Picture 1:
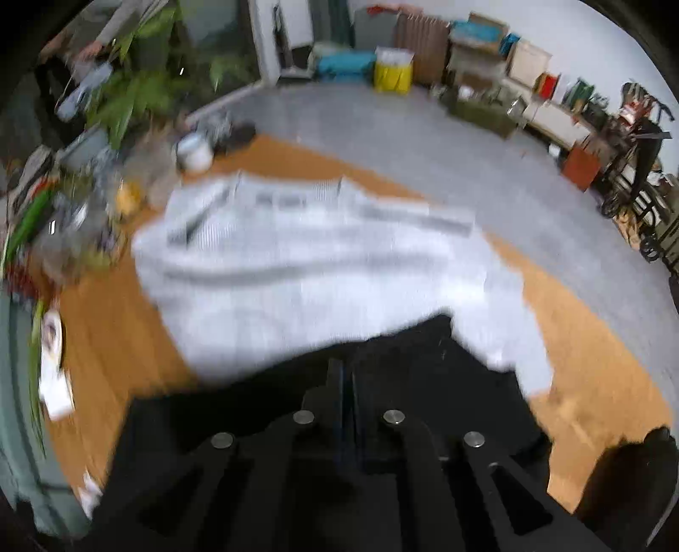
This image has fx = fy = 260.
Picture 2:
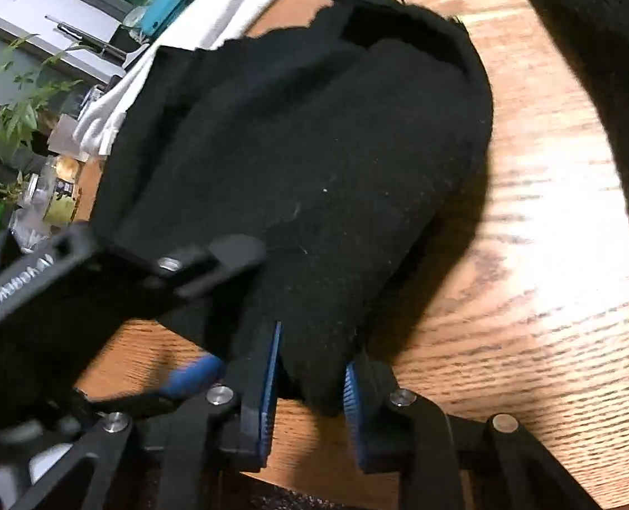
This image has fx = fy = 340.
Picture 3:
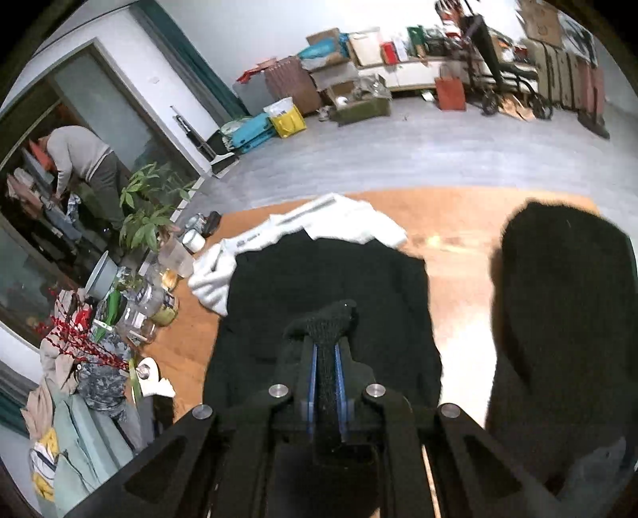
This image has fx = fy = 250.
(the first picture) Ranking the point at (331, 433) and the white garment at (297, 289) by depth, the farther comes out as the white garment at (297, 289).
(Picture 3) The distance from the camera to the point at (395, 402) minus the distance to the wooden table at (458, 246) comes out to -32cm.
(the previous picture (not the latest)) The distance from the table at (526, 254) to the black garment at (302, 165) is 12cm.
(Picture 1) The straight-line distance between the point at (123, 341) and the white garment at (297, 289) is 26cm.
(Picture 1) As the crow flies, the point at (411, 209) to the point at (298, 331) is 21cm.
